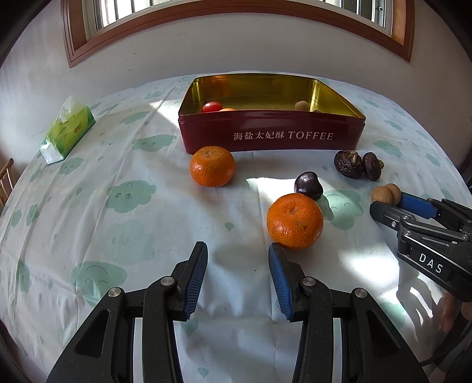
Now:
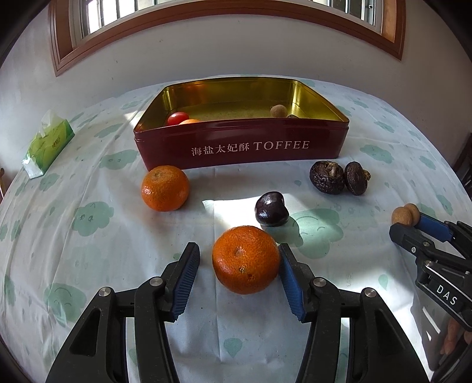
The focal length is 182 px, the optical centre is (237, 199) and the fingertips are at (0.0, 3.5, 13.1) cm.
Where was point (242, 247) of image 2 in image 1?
[297, 206]
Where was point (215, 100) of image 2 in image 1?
[240, 93]
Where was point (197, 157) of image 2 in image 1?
[237, 142]
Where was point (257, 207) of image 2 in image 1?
[296, 184]
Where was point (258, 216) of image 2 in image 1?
[298, 192]
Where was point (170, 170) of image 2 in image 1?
[220, 149]
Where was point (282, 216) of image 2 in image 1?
[317, 192]
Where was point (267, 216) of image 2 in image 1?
[305, 191]
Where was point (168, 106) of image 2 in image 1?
[196, 97]
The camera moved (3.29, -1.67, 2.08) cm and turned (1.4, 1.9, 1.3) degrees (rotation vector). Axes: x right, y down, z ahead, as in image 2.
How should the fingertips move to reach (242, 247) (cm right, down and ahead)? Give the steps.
In image 1: (297, 206)
Lens distortion: small
Corrected for the turn = (297, 206) rotated by (-1.4, -1.9, -1.3) degrees = (291, 209)
Disparity in x = 291 − 242 = 49 px
Pixels from centre = 291 − 237 = 54 px
Depth = (focal length × move right − pixels from centre × move ahead) / disparity = (182 × 3.29 − 54 × 2.08) / 49 = (598.78 − 112.32) / 49 = 486.46 / 49 = 9.9 cm
Right of the camera = (x − centre x) × depth / focal length = (242 − 237) × 9.9 / 182 = 0.3 cm
Down from the camera = (y − centre y) × depth / focal length = (247 − 199) × 9.9 / 182 = 2.6 cm
From the fingertips = (right, down, depth) − fingertips = (0.3, 2.6, 9.9) − (0.0, 3.5, 13.1) = (0.3, -0.9, -3.2) cm
Between the fingers? maybe
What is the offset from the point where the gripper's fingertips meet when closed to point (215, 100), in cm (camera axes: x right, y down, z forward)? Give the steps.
In image 1: (240, 93)
Lens distortion: too large to triangulate
Estimated depth ≈ 29.0 cm
Right of the camera ≈ -3.9 cm
Down from the camera ≈ -17.8 cm
From the fingertips = (right, down, depth) − fingertips = (-3.9, -17.8, 29.0) − (0.0, 3.5, 13.1) = (-3.9, -21.3, 15.9) cm
Between the fingers? no
